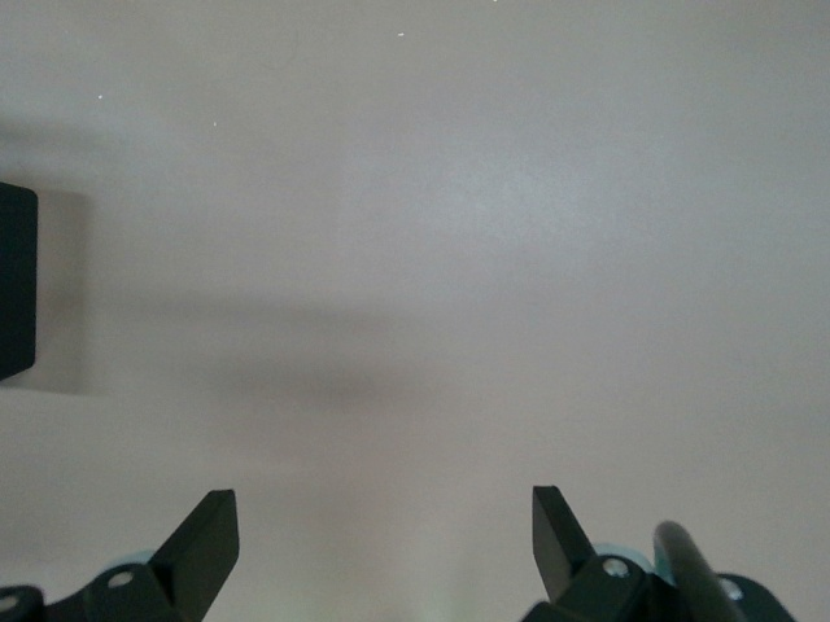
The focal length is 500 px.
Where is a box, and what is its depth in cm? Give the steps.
Pixel: (12, 279)
Edges: (19, 187), (19, 372)
Size in the image = 372 - 187 = 185 px
Actual size ≈ 22.0 cm
Distance from the camera = focal length × actual size / size in the image = 500 × 22.0 / 185 = 59.5 cm
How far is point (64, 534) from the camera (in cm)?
66.0
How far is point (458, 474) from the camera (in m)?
0.641
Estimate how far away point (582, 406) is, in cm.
62.6
